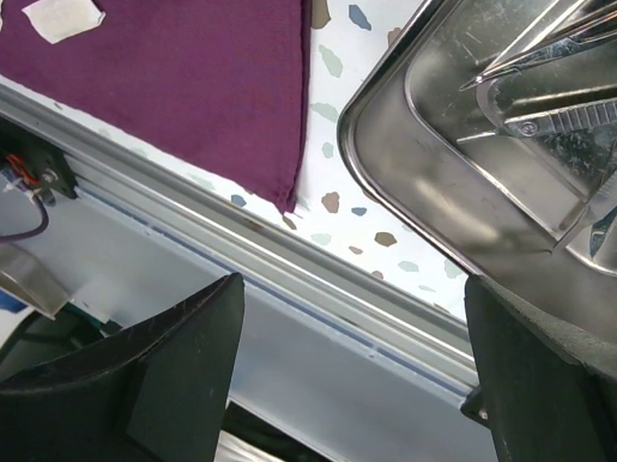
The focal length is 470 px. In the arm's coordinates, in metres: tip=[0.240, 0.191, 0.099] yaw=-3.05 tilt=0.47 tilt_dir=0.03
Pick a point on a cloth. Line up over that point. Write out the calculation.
Cloth: pixel (195, 61)
Spot straight below the gripper: (450, 125)
Error right in the image: about -0.138 m
Error up in the image: about -0.003 m
Image right, in the arm's axes = (cos(yaw), sin(yaw)) = (cos(-3.05), sin(-3.05)) = (-0.996, -0.091)
Image up, in the arm's axes = (-sin(yaw), cos(yaw)) = (0.091, -0.996)
Move = error right * image right + error up * image up = -0.138 * (-0.996, -0.091) + (-0.003) * (0.091, -0.996) = (0.137, 0.016) m
Target = tip + move = (0.240, 0.191) + (0.137, 0.016) = (0.377, 0.207) m
Distance to move = sqrt(0.137^2 + 0.016^2) = 0.138 m
Lined up to begin with (within 0.02 m)? 0.138 >= 0.02, so no
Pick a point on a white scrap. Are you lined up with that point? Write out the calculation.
White scrap: pixel (67, 13)
Spot straight below the gripper: (450, 125)
Error right in the image: about -0.230 m
Error up in the image: about 0.004 m
Image right, in the arm's axes = (cos(yaw), sin(yaw)) = (cos(-3.05), sin(-3.05)) = (-0.996, -0.091)
Image up, in the arm's axes = (-sin(yaw), cos(yaw)) = (0.091, -0.996)
Move = error right * image right + error up * image up = -0.230 * (-0.996, -0.091) + 0.004 * (0.091, -0.996) = (0.229, 0.017) m
Target = tip + move = (0.240, 0.191) + (0.229, 0.017) = (0.469, 0.208) m
Distance to move = sqrt(0.229^2 + 0.017^2) = 0.230 m
Lined up (within 0.02 m)? 0.230 >= 0.02, so no
